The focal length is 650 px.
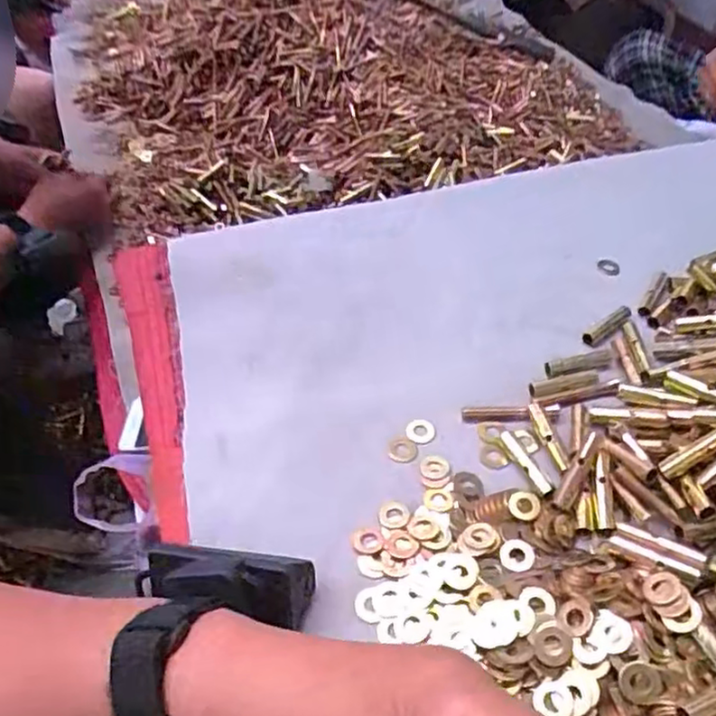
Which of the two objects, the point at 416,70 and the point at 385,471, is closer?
the point at 385,471

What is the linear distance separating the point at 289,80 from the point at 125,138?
10.38 inches

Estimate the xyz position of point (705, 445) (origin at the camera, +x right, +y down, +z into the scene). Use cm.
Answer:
(17.9, 4.5, 31.6)

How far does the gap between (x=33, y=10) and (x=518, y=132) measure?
36.42 inches

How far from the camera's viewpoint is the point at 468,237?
0.48m

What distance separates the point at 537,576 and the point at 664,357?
7.04 inches

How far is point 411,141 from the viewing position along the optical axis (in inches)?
33.06

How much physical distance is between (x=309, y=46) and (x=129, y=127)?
30.0 centimetres

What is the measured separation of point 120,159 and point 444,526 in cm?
85.9

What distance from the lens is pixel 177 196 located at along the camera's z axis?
898 millimetres

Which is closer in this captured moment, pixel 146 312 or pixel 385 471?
pixel 385 471

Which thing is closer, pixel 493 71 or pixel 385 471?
pixel 385 471

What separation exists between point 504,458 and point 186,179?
27.26 inches

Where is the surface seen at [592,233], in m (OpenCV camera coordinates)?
(0.180, -0.093, 0.494)

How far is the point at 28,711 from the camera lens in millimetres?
237

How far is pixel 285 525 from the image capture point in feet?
1.07

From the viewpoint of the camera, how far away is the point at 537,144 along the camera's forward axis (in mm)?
941

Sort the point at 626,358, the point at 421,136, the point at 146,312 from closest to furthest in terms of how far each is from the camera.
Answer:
the point at 626,358 → the point at 146,312 → the point at 421,136

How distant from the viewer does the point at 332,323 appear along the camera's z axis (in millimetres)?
421

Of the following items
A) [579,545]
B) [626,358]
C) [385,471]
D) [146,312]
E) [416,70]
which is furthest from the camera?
[416,70]

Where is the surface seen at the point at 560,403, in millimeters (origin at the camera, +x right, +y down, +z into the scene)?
(121, 28, 377)

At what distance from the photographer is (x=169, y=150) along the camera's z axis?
3.383 feet

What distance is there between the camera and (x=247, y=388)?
0.40 m
